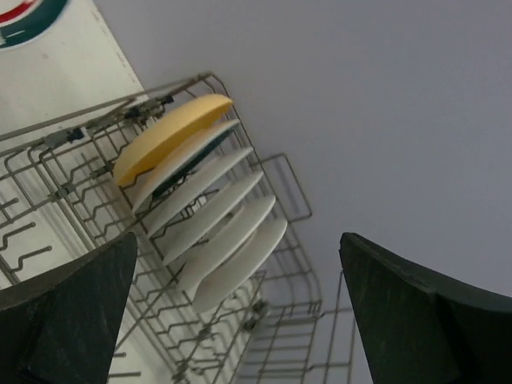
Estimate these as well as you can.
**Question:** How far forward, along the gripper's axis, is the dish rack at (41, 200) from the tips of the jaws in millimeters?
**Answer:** Around 192 mm forward.

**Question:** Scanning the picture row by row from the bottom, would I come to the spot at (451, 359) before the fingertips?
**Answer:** Yes.

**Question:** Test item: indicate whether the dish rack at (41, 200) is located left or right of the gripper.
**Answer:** Looks like left.

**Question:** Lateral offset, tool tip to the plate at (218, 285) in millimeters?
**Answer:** Roughly 27 mm to the left for the plate at (218, 285).

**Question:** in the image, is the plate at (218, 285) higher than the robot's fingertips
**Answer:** No.

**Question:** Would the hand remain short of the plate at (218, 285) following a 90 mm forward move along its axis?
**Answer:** Yes

